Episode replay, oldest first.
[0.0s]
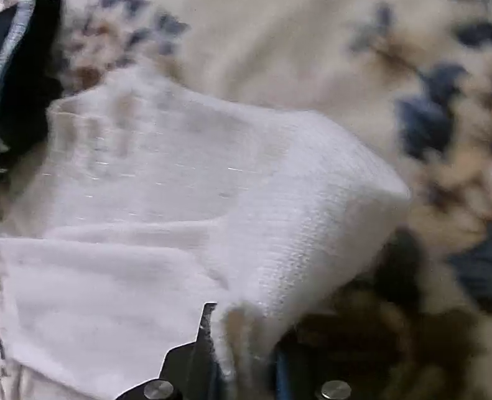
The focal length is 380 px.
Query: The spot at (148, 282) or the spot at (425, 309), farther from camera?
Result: The spot at (148, 282)
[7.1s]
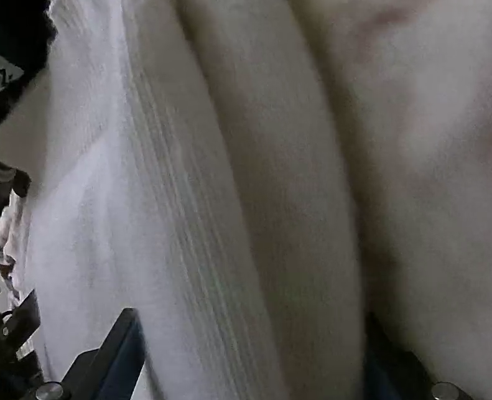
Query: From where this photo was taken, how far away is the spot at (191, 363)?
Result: 0.085 meters
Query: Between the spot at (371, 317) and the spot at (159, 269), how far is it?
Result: 0.057 meters
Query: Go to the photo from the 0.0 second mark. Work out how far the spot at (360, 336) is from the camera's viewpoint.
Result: 0.204 meters
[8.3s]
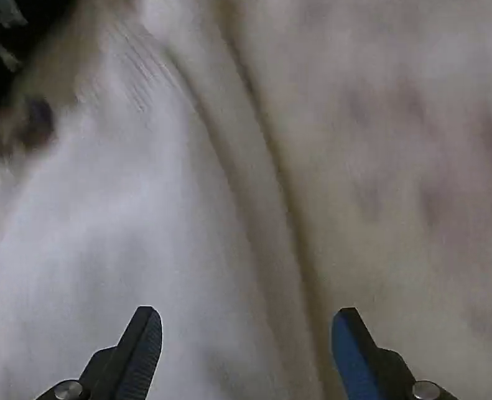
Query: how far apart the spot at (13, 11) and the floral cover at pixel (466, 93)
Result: 0.344 meters
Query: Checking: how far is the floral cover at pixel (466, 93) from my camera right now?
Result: 0.138 meters
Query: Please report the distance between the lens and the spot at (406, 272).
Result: 0.149 meters
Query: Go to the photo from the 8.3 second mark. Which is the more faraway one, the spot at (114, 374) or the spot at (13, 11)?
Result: The spot at (13, 11)
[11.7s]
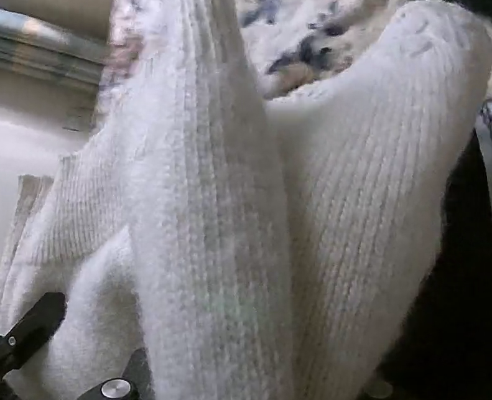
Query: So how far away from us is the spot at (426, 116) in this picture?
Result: 0.091 meters
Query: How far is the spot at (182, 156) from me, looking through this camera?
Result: 0.080 meters
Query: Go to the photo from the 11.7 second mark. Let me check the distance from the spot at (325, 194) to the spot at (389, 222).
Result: 0.016 meters
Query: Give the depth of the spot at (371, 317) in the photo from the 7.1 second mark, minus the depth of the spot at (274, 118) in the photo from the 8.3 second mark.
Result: -0.089 meters
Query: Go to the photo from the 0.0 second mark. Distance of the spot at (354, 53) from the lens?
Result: 0.223 meters
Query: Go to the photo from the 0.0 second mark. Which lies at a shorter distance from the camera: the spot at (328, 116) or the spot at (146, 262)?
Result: The spot at (328, 116)
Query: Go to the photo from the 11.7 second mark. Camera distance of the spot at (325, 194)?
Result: 0.088 meters
